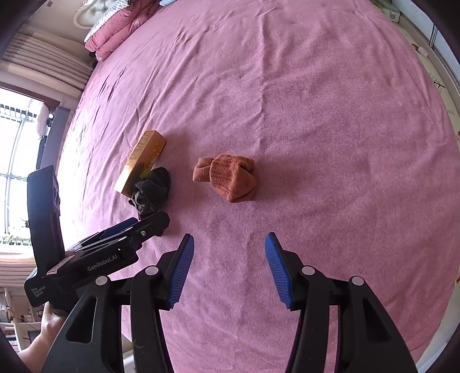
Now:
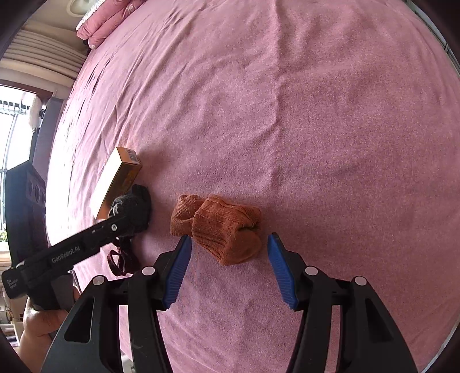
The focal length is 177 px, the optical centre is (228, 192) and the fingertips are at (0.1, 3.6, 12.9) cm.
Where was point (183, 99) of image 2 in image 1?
[197, 101]
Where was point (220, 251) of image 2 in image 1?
[228, 186]
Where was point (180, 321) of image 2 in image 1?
[192, 274]
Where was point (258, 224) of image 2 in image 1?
[252, 170]
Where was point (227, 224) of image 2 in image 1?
[233, 163]
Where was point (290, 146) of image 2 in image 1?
[270, 124]
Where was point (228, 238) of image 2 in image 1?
[234, 172]
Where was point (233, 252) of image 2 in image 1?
[237, 183]
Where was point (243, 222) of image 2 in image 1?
[243, 162]
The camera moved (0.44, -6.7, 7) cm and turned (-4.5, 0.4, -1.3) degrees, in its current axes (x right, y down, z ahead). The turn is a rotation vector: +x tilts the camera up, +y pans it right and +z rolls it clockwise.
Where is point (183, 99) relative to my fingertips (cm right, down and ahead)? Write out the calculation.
Same point in image 1: (197, 101)
Lens distortion: too large to triangulate
Estimated depth ≈ 19.8 cm
Right of the camera ≈ -5.8 cm
Down from the camera ≈ -12.0 cm
From the fingertips = (right, down, depth) - fingertips = (-5.8, -12.0, 19.8) - (0.1, 3.6, 12.9) = (-5.9, -15.6, 6.9) cm
Is that point where the fingertips would close? no
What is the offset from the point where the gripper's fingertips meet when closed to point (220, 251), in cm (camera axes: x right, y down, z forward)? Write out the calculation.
Same point in image 1: (228, 186)
Lens distortion: small
Corrected for the turn = (228, 186) rotated by (4.5, -0.4, 1.3) degrees = (227, 172)
Disparity in y = 172 - 251 = -79 px
Pixels from centre = 172 - 192 = -20 px
Depth = (focal length × move down - pixels from centre × move ahead) / disparity = (177 × (-6.7) - (-20) × 7) / (-79) = (-1185.9 - (-140)) / (-79) = -1045.9 / (-79) = 13.2 cm
Right of the camera ≈ -0.7 cm
Down from the camera ≈ 4.6 cm
From the fingertips = (right, down, depth) - fingertips = (-0.7, 4.6, 13.2) - (0.1, 3.6, 12.9) = (-0.8, 1.0, 0.3) cm
Is that point where the fingertips would close? maybe
